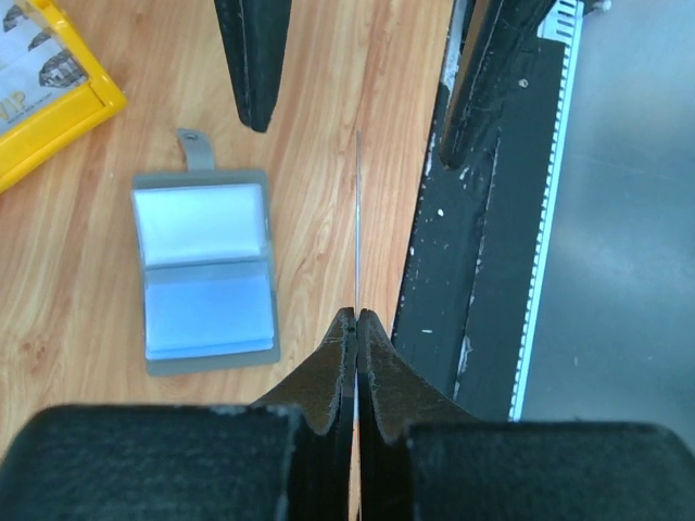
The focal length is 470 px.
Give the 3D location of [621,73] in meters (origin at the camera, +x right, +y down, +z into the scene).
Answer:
(0.275, -0.188, 0.459)

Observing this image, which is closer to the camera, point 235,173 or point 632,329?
point 235,173

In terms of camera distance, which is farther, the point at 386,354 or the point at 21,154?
the point at 21,154

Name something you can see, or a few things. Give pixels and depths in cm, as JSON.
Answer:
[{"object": "black rail", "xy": [484, 272], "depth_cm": 41.8}, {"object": "wooden table", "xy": [13, 358], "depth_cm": 35.8}]

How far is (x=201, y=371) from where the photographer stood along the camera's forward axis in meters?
0.38

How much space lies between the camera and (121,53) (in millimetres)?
386

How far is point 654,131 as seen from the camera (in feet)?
1.51

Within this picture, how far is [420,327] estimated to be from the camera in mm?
408

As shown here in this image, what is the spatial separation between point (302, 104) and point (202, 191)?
0.12m

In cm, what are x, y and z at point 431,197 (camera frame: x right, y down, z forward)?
(7.6, -5.7, 42.0)

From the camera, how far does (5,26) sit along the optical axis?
0.36m

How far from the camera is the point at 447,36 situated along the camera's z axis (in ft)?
1.43

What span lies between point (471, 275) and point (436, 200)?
0.244ft

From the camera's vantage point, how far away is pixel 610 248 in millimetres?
444

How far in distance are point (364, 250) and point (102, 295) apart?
0.21 m

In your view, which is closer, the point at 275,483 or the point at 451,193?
the point at 275,483

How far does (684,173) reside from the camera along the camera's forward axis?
1.523 ft

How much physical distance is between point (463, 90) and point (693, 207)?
48.2 cm
